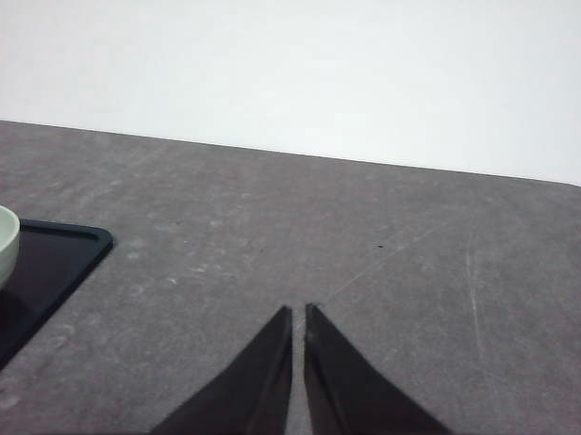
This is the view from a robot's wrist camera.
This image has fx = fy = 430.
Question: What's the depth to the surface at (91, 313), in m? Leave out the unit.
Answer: 0.336

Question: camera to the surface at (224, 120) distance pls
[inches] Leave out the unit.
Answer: 28.4

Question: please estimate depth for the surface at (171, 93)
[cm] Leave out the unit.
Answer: 71.1

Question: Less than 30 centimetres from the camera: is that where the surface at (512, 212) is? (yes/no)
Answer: No

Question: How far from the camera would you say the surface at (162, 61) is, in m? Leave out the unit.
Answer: 0.689

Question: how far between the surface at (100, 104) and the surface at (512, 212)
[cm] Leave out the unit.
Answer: 67.0

